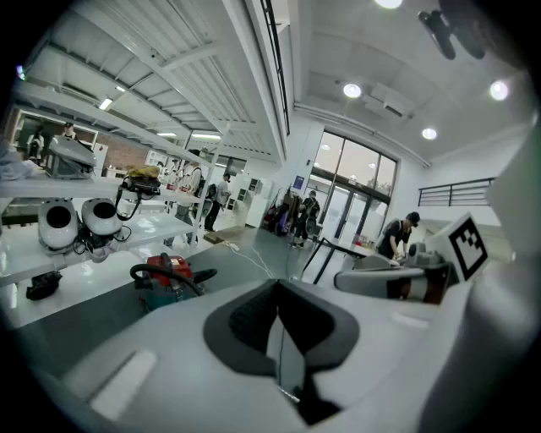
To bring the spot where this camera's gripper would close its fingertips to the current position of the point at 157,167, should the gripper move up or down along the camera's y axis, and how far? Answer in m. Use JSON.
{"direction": "up", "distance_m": 0.437}

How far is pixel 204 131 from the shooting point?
4.507 ft

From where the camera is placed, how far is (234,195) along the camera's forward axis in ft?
14.524

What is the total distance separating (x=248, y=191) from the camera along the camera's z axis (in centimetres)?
441.0

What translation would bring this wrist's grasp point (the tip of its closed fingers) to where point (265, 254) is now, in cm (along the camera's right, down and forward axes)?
(-14.5, 67.4, 221.1)

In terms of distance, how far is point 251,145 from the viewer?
4164mm

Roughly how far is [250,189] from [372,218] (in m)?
4.857

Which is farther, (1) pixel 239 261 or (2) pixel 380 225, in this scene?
(2) pixel 380 225

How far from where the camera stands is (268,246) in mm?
2806

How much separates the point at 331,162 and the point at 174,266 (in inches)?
213.94

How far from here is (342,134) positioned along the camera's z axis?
171.73 inches

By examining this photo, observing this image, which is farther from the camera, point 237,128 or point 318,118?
point 318,118

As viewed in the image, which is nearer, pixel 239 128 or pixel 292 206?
pixel 239 128

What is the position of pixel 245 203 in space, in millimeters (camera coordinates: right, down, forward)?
(-972, -451, 4408)

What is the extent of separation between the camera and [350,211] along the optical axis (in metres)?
4.480

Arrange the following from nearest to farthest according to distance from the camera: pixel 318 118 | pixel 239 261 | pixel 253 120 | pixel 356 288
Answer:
pixel 356 288 → pixel 239 261 → pixel 253 120 → pixel 318 118

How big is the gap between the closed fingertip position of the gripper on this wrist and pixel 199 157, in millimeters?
1416

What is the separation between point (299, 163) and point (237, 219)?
9.982 feet

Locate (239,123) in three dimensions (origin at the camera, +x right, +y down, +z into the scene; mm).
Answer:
(-849, -2364, 2753)

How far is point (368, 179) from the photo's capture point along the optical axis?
14.320ft

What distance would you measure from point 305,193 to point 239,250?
3.429 m

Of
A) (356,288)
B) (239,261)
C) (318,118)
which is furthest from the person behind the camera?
(318,118)

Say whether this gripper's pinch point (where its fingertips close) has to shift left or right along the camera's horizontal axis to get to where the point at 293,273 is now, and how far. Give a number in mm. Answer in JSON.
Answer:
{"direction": "right", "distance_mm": 319}

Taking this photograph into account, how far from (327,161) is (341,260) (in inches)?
144.32

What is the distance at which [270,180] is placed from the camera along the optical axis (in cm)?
438.8

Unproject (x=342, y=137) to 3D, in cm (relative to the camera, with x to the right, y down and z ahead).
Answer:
(290.6, -329.7, 444.2)

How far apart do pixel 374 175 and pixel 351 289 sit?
6.114 m
